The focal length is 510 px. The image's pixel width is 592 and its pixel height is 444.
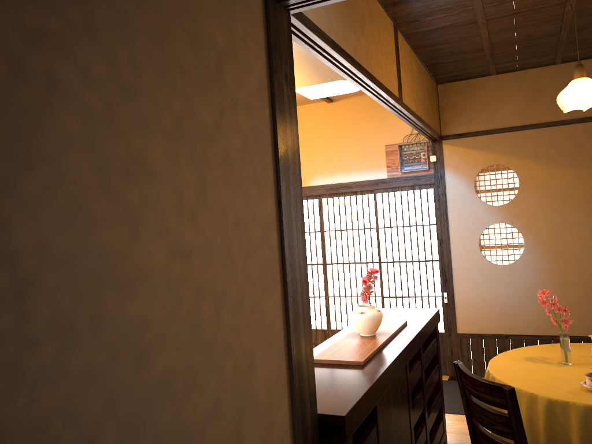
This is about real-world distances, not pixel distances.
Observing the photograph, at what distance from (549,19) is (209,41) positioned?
3.31m

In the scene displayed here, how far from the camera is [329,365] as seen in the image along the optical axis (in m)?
2.48

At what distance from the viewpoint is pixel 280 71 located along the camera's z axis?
1.78m

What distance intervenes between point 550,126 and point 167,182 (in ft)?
15.4

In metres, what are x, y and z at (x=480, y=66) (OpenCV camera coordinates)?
(1.74, -1.33, 4.85)

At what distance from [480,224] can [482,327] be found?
41.0 inches

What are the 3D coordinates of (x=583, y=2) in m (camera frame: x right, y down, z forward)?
(1.96, -1.40, 3.50)

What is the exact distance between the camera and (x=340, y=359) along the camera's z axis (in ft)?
8.16

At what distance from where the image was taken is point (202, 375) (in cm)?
126

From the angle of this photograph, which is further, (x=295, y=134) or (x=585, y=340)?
(x=585, y=340)

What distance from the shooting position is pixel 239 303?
4.75 feet

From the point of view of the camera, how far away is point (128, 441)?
3.35ft

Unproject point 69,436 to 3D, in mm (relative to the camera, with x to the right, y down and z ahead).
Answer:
(-396, 400, 895)

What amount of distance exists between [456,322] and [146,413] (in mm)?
4718

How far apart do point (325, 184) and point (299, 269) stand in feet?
13.6

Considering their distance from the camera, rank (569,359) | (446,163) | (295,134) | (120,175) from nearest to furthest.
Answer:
(120,175)
(295,134)
(569,359)
(446,163)

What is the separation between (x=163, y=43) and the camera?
122 centimetres

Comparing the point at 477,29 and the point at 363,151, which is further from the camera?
the point at 363,151

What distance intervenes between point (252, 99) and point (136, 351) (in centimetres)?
86

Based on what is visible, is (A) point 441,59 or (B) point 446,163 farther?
(B) point 446,163

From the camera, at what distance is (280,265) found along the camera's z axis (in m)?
1.70

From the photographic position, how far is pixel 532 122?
5.01 metres

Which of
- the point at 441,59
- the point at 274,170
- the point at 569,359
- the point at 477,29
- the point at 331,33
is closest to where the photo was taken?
the point at 274,170
